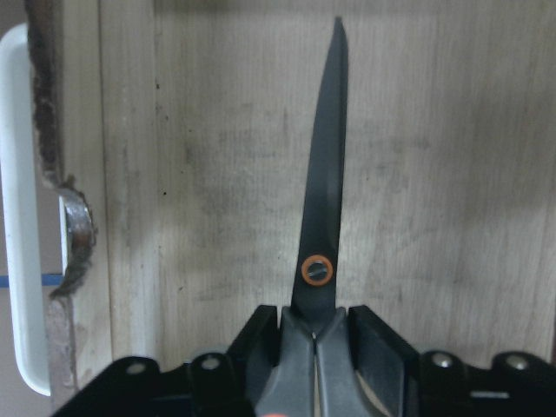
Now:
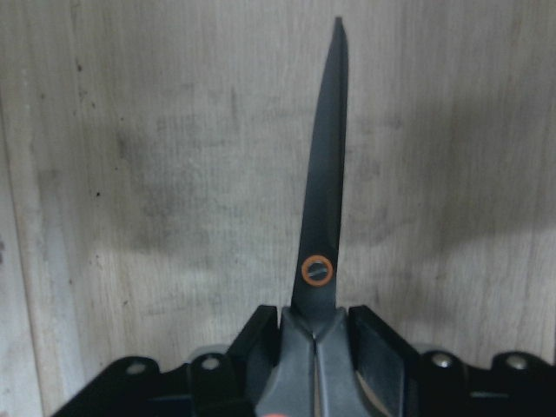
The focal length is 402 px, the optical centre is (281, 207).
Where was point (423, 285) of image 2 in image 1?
[442, 288]
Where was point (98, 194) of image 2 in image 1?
[165, 193]
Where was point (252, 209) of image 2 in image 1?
[295, 213]
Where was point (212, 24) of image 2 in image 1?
[271, 54]
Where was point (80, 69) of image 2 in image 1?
[158, 87]
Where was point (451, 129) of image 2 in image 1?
[472, 151]
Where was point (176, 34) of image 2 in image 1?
[240, 61]
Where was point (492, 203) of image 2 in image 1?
[506, 218]
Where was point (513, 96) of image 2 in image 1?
[528, 126]
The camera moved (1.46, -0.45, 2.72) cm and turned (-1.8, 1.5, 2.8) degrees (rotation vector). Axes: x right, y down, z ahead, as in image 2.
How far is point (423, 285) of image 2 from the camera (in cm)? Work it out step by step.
Same point in image 1: (442, 288)
Lens distortion: small
With the camera's turn undone = (442, 288) rotated by (1.8, -1.5, -2.8) degrees = (432, 267)
Shift in y = 267 − 285 = -18 px
Pixels from centre = 267 − 207 = 60 px
Depth = (focal length × move down − pixels from centre × move ahead) ÷ shift = (402 × (-0.45) − 60 × 2.72) ÷ (-18) = (-180.9 − 163.2) ÷ (-18) = -344.1 ÷ (-18) = 19.1 cm
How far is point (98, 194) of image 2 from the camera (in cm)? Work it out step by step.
Same point in image 1: (165, 193)
Lens distortion: small
With the camera's turn undone = (165, 193) rotated by (1.8, -1.5, -2.8) degrees = (152, 186)
Shift in x = 152 − 98 = 54 px
Pixels from centre = 152 − 281 = -129 px
Depth = (focal length × move right − pixels from centre × move ahead) ÷ shift = (402 × 1.46 − (-129) × 2.72) ÷ 54 = (586.92 − (-350.88)) ÷ 54 = 937.8 ÷ 54 = 17.4 cm
